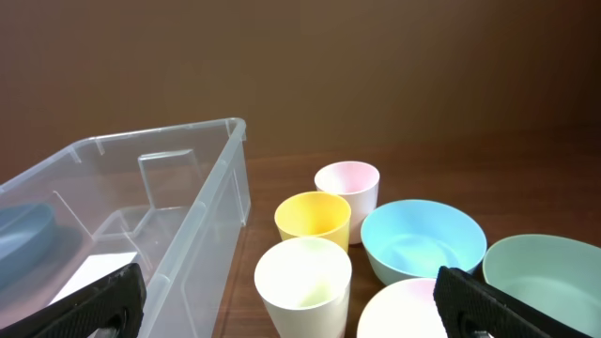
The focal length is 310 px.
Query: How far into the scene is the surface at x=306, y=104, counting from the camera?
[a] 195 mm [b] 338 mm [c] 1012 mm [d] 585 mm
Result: d
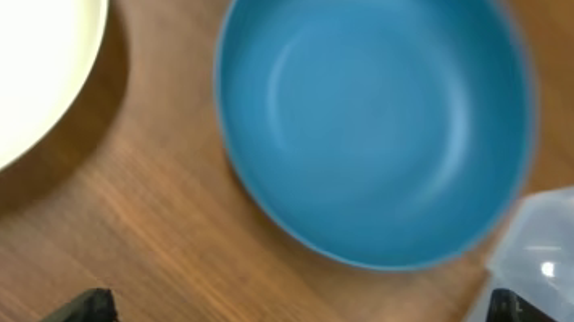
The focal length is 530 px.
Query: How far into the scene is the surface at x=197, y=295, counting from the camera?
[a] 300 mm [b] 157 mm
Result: a
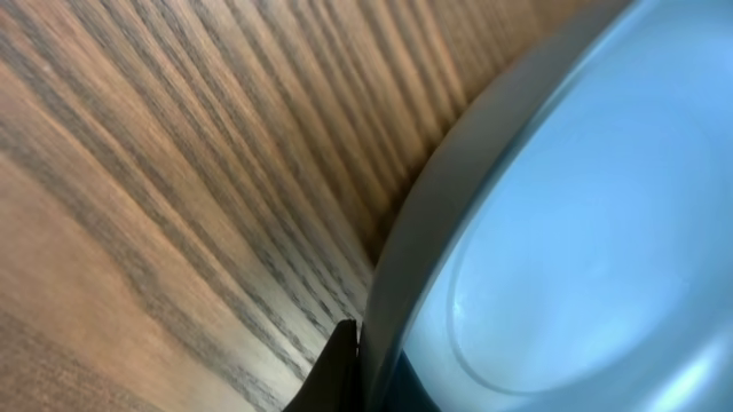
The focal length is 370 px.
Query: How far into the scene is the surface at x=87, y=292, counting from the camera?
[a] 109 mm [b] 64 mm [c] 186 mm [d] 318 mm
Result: a
